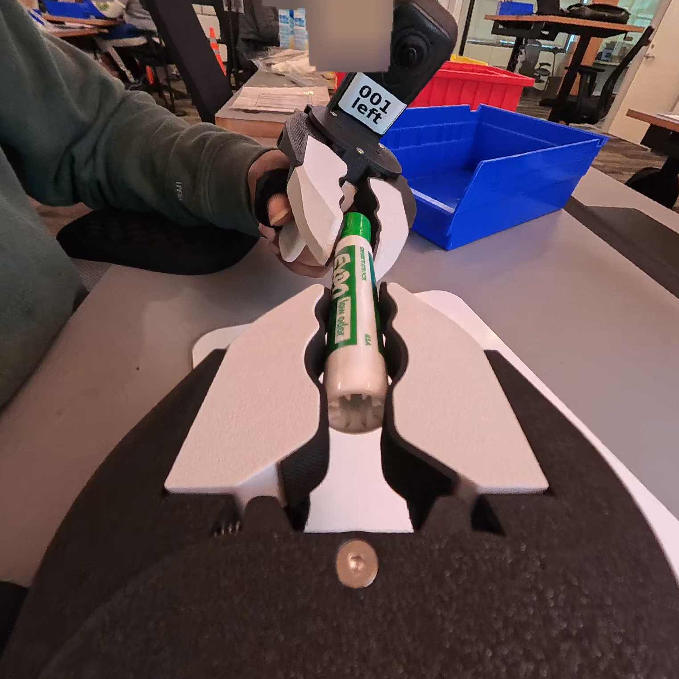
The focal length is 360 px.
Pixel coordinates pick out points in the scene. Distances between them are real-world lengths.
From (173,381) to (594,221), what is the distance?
22.17 inches

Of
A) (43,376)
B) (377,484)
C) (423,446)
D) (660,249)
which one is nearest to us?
(423,446)

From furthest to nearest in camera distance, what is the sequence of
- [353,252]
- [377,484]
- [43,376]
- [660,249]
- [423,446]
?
[660,249], [43,376], [377,484], [353,252], [423,446]

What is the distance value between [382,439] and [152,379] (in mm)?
209

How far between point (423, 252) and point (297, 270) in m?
0.175

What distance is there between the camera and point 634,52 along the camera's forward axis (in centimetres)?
246.3

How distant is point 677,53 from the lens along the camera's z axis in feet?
11.741

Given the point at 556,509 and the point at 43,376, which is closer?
the point at 556,509

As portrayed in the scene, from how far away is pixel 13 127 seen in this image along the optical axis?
0.281 m

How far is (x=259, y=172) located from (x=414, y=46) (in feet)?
0.428

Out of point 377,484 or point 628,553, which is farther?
point 377,484

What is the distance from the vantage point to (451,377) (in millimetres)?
85

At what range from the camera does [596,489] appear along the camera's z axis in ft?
0.205

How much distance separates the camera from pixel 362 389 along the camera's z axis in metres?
0.087

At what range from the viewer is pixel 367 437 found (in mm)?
218

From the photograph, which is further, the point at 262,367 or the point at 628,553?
the point at 262,367

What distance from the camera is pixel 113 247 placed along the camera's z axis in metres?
0.332

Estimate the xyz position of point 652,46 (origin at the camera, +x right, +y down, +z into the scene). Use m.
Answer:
(3.693, -3.453, 3.779)

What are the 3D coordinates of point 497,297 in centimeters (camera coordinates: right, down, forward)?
(15.2, -4.1, 33.3)

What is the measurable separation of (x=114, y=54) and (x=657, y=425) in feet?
15.757

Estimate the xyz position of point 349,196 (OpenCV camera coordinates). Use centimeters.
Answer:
(0.7, -9.6, 23.2)

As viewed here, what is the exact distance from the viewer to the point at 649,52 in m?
3.817

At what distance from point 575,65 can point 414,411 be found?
3.670 meters
